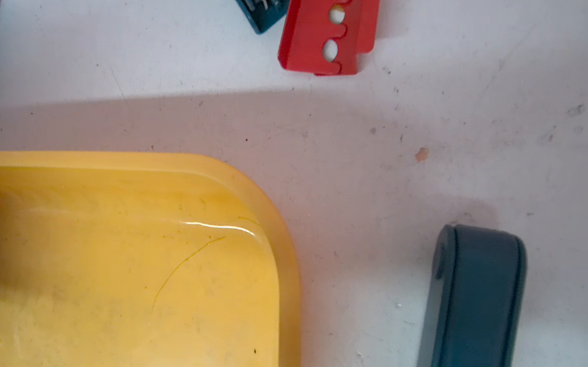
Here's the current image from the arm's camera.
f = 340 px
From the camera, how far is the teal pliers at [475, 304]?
14 centimeters
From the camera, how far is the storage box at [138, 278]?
21 centimeters
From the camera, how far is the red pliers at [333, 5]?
20 centimeters
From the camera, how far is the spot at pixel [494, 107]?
18 centimeters
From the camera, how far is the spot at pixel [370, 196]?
19 centimeters
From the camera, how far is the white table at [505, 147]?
18 centimeters
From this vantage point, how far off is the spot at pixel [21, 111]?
25 centimeters
